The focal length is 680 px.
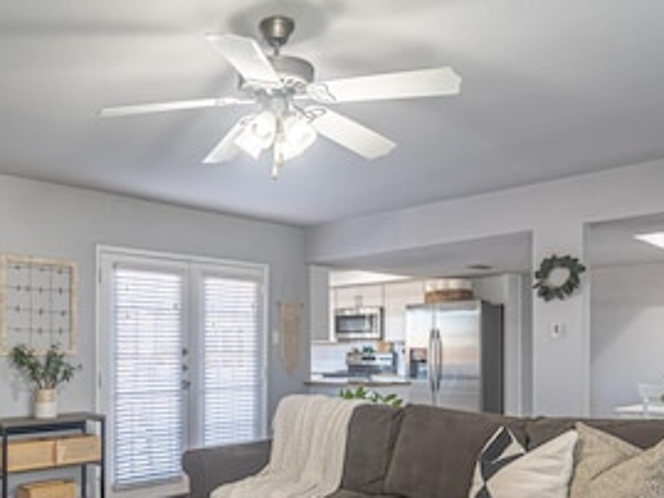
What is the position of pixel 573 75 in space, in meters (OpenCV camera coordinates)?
(1.00, -0.72, 3.35)

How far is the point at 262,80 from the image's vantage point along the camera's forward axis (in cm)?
238

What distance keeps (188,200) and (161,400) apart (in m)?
1.64

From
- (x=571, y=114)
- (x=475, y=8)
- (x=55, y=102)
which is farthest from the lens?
(x=571, y=114)

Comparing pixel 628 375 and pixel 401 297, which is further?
pixel 401 297

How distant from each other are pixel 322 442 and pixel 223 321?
2.49 meters

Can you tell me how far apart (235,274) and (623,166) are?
303 centimetres

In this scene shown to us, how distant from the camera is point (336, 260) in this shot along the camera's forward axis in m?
6.65

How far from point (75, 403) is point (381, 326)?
18.7 ft

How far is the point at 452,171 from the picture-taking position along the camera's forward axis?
4904mm

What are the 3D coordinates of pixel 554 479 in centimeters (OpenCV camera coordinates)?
(85, 92, 275)

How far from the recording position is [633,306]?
25.6 ft

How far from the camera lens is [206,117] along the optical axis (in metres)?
3.52

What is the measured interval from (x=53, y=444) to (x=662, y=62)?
13.0ft

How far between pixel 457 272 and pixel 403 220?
2456 mm

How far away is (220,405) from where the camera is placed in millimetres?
5827

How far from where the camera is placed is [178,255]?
5.60 m

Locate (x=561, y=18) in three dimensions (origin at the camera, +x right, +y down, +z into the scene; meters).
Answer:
(0.79, -0.80, 2.81)

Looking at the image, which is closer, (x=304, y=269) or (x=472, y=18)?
(x=472, y=18)

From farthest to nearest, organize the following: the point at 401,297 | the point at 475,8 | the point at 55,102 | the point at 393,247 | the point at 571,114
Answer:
the point at 401,297
the point at 393,247
the point at 571,114
the point at 55,102
the point at 475,8

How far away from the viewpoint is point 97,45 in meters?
2.69

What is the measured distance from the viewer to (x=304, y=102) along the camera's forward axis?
265cm

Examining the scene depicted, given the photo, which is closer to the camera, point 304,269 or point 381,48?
point 381,48
